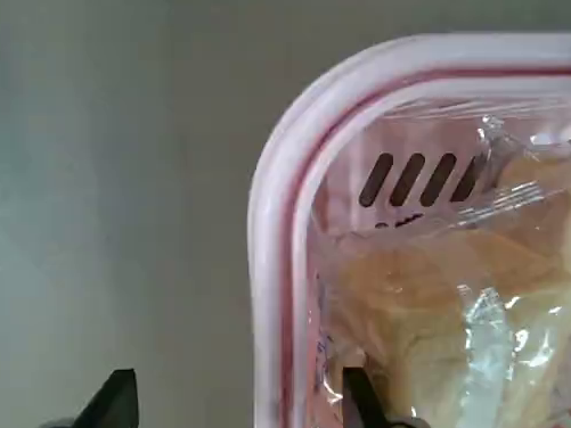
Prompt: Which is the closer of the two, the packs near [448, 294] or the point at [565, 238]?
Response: the packs near [448, 294]

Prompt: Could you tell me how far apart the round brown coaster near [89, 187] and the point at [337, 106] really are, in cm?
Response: not found

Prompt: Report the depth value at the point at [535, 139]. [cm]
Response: roughly 24.7 centimeters

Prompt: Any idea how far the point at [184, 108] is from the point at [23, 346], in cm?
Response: roughly 18.7 centimeters

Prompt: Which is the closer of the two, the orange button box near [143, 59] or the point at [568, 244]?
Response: orange button box not found

